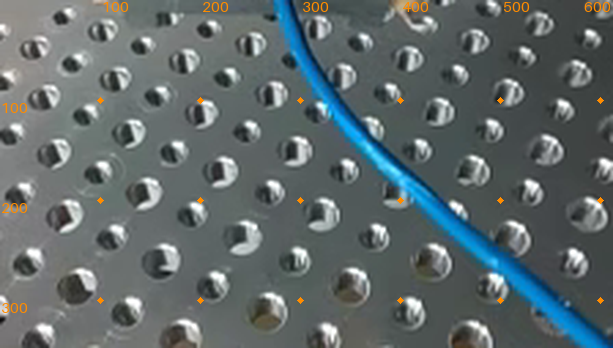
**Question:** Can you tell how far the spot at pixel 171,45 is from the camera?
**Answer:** From the lens, the spot at pixel 171,45 is about 0.235 metres away.

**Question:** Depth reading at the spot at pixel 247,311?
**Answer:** The spot at pixel 247,311 lies at roughly 0.190 metres from the camera.

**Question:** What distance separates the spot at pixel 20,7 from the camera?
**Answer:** The depth at the spot at pixel 20,7 is 0.245 metres.

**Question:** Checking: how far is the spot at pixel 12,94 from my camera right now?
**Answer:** The camera sees the spot at pixel 12,94 at a depth of 0.225 metres.

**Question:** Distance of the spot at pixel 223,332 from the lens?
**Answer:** The depth of the spot at pixel 223,332 is 0.187 metres.

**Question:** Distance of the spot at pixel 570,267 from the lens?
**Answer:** Along the camera's viewing axis, the spot at pixel 570,267 is 0.199 metres out.

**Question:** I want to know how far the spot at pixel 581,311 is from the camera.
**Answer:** The depth at the spot at pixel 581,311 is 0.190 metres.

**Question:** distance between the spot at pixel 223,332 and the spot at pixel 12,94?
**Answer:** Measured point to point, the spot at pixel 223,332 and the spot at pixel 12,94 are 0.094 metres apart.

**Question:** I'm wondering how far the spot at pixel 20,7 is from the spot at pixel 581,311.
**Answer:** The actual distance between the spot at pixel 581,311 and the spot at pixel 20,7 is close to 0.177 metres.

